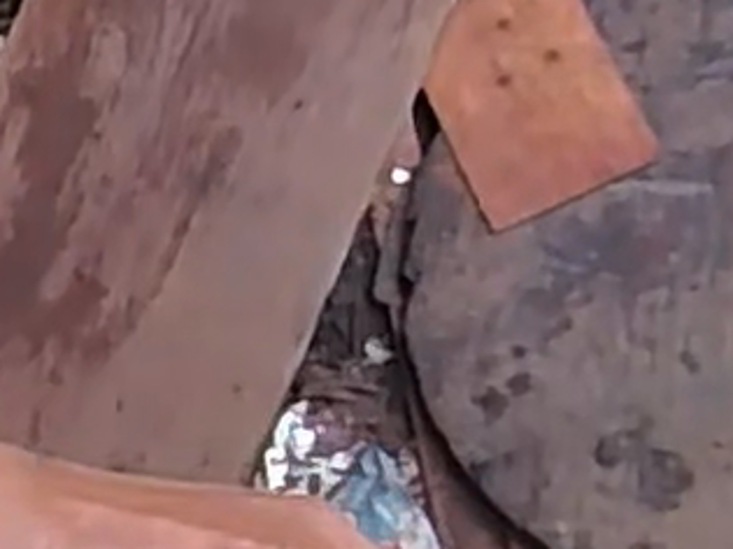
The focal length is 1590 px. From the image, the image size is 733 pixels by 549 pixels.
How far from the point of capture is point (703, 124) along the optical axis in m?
1.173

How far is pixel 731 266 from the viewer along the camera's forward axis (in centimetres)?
114.1

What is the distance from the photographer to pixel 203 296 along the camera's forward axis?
1192 mm

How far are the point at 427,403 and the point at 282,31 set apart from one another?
302 millimetres

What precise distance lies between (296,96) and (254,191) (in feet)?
0.262

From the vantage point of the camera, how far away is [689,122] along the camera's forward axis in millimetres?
1176

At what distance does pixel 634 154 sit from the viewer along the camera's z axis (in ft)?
3.852

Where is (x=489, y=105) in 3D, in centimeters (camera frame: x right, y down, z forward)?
(9.3, -12.7, 119.9)

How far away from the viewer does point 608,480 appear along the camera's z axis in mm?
1109

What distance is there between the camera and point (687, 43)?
1196mm

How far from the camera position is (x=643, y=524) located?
1.095m

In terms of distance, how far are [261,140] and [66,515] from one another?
859mm

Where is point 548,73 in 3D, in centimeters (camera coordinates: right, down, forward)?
(13.6, -15.1, 120.0)

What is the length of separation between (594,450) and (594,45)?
307 mm

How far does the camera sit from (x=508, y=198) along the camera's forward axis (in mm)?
1180

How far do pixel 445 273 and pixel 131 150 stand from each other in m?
0.254

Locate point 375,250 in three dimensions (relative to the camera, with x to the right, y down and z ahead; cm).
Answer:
(0.7, -1.8, 119.3)

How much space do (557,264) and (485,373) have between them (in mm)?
96
